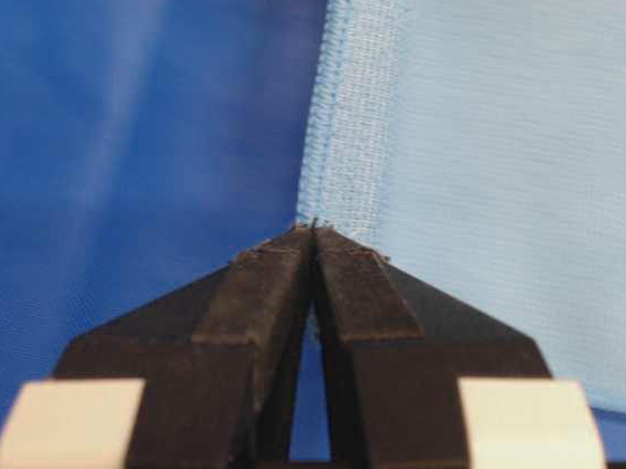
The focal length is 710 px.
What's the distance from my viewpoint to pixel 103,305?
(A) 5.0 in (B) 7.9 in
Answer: (B) 7.9 in
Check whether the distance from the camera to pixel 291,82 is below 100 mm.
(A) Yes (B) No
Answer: (B) No
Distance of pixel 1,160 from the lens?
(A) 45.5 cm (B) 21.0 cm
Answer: (B) 21.0 cm
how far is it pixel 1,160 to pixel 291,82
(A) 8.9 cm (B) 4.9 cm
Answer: (A) 8.9 cm
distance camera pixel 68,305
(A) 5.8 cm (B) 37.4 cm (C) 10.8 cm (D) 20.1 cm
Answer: (D) 20.1 cm
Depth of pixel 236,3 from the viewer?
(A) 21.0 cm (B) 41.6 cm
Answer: (A) 21.0 cm
